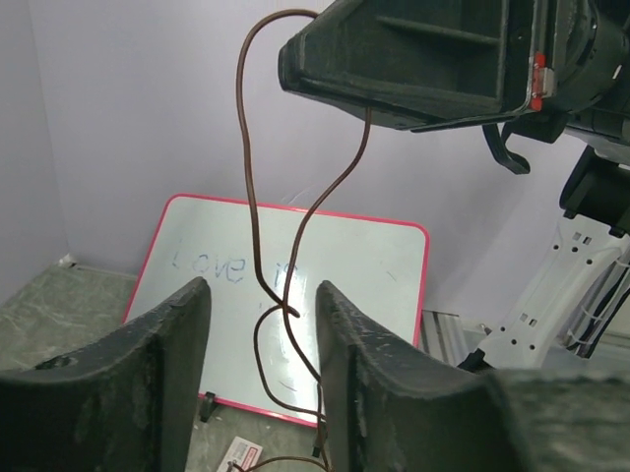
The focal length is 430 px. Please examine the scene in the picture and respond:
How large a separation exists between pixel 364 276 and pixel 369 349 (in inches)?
20.27

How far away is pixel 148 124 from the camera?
706 millimetres

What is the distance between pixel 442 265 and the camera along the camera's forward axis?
0.782 meters

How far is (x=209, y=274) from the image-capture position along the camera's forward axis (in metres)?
0.625

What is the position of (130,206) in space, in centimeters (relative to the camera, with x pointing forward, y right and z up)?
(78.5, -35.4, 5.8)

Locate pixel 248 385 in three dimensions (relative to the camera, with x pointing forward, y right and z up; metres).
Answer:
(0.555, -0.089, -0.198)

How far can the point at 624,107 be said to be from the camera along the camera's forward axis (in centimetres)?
26.4

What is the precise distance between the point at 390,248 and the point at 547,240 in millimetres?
310

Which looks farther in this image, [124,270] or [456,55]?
[124,270]

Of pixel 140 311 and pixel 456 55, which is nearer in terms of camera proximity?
pixel 456 55

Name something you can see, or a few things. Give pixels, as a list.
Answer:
- brown cable [254,216]

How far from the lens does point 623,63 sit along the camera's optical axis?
0.792ft

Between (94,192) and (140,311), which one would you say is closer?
(140,311)

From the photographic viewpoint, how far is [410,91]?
142mm

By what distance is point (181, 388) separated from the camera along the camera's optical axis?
0.093m

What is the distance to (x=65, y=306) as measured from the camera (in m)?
0.695

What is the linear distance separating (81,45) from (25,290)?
0.435 meters
